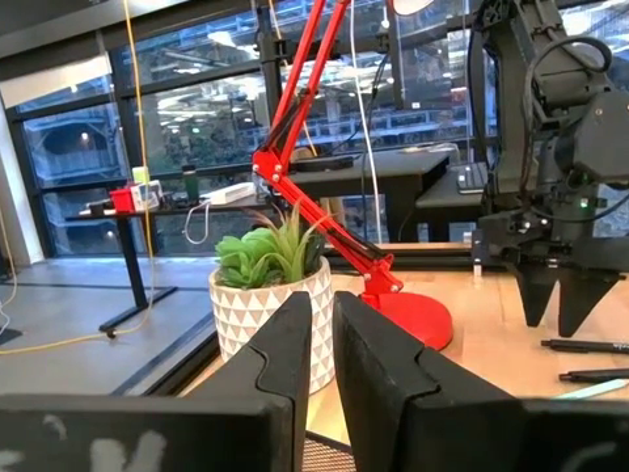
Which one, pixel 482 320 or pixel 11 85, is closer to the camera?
pixel 482 320

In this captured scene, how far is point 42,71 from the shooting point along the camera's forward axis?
11.587ft

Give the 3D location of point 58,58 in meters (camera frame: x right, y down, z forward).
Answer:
(-2.211, -1.535, 3.481)

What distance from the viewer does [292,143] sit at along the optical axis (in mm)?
575

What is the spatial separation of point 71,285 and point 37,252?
0.864 m

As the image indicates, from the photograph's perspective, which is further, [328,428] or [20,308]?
[20,308]

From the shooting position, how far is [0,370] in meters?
2.200

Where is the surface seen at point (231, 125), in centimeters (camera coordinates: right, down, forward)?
(-70.6, -93.3, 353.6)

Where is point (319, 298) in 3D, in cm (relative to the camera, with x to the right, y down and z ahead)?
(0.4, 6.4, 43.7)

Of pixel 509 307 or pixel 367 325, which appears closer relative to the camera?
pixel 367 325

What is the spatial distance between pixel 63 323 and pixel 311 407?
2.919 m

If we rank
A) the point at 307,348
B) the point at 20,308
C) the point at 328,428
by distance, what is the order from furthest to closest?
the point at 20,308
the point at 328,428
the point at 307,348

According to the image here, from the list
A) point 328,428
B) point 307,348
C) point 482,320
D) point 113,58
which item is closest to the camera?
point 307,348

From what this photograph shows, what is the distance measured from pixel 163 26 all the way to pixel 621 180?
3783 millimetres

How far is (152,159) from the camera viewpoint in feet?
12.202

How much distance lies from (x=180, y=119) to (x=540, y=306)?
3578mm

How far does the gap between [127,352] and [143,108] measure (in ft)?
7.468

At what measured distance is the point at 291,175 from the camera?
127.0 cm

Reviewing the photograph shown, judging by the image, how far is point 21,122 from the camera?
3.835 metres

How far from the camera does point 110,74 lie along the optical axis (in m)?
3.581

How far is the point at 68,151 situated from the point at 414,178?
3850mm

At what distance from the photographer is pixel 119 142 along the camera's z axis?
3746 millimetres

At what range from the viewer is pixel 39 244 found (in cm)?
411.0
